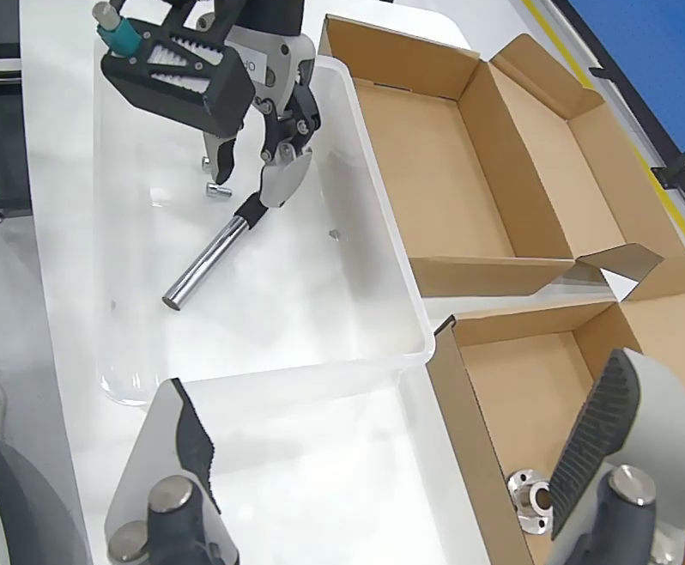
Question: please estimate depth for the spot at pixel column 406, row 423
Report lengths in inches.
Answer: The depth is 13.7 inches.

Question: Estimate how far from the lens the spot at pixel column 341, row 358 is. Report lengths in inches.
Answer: About 14.2 inches.

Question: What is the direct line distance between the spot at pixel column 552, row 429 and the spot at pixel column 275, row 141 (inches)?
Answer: About 14.7 inches, straight-line.

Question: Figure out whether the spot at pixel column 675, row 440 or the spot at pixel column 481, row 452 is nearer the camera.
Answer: The spot at pixel column 675, row 440 is closest.

